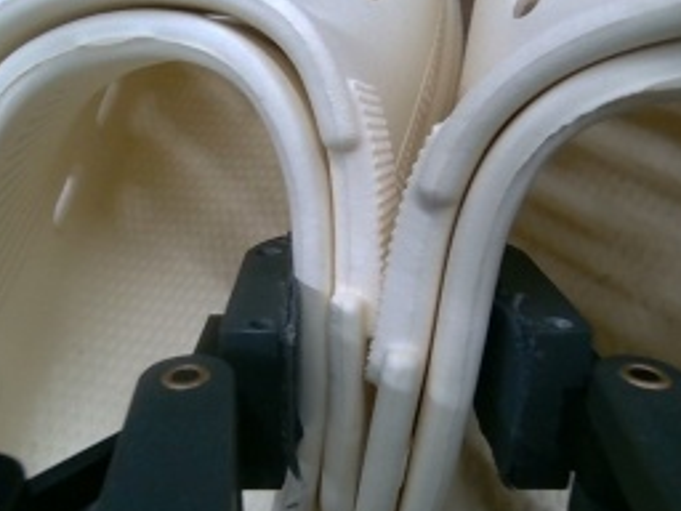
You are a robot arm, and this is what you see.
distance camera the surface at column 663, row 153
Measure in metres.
0.161 metres
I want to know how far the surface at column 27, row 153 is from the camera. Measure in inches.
4.8 inches
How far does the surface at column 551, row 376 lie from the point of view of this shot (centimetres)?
7.3 centimetres
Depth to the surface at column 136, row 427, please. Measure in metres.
0.061 metres
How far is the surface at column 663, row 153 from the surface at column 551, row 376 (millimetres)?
117 millimetres
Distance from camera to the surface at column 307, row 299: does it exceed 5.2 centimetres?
Yes
